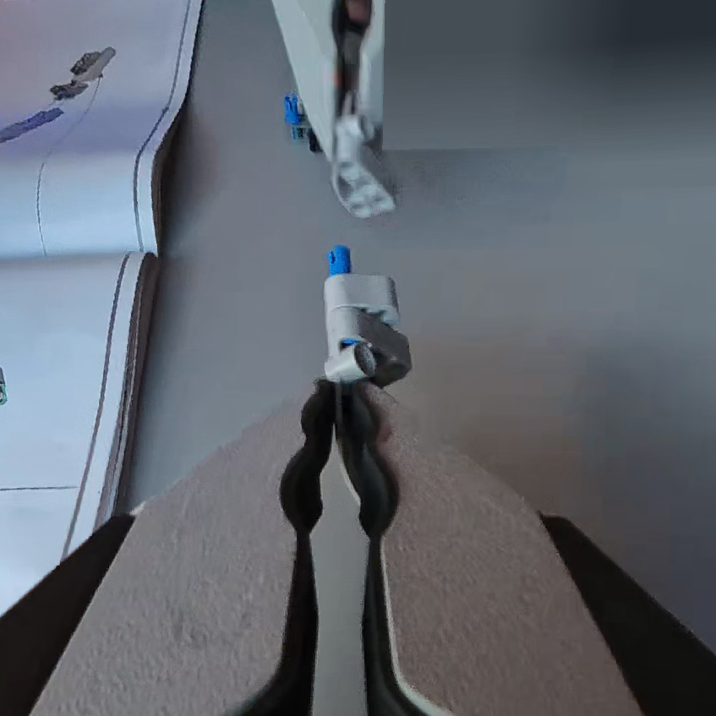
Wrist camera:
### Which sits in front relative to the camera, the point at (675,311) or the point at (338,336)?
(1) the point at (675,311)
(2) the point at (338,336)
(2)

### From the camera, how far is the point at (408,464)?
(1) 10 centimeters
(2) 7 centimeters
(1)

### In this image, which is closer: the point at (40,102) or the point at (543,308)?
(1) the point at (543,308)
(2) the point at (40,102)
(1)

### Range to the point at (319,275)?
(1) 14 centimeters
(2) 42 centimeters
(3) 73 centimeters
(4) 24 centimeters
(4)

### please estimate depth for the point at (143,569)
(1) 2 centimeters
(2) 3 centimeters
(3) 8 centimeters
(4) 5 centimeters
(3)

